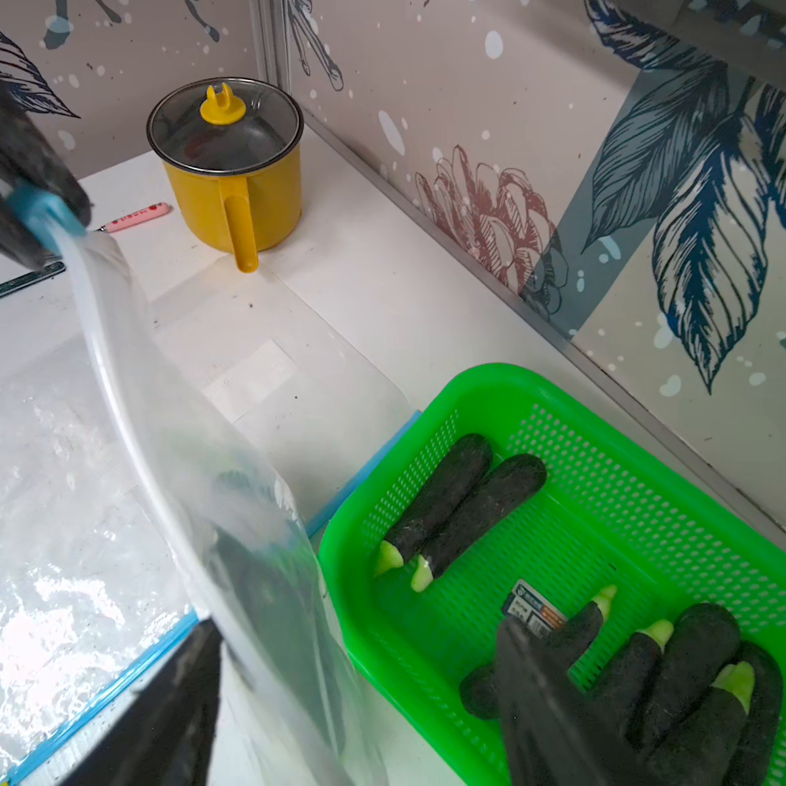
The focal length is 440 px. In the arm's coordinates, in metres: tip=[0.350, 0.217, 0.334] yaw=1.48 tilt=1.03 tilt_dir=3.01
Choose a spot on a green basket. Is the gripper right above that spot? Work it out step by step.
Green basket: pixel (619, 522)
Going straight down, the gripper lands at: (335, 673)
Offset right in the image ~ 0.253 m
Offset up in the image ~ 0.110 m
Image right, in the arm's axes = (cos(yaw), sin(yaw)) = (cos(1.48), sin(1.48)) = (0.091, 0.996)
Image up, in the arm's axes = (-sin(yaw), cos(yaw)) = (-0.996, 0.091)
Move = offset right * image right + offset up * image up = 0.253 * (0.091, 0.996) + 0.110 * (-0.996, 0.091) = (-0.087, 0.262) m
New position = tip + move = (0.350, 0.217) + (-0.087, 0.262) = (0.263, 0.479) m
Length of the move = sqrt((-0.087)**2 + 0.262**2) = 0.276 m
Lined up (within 0.02 m)? 0.276 >= 0.02, so no
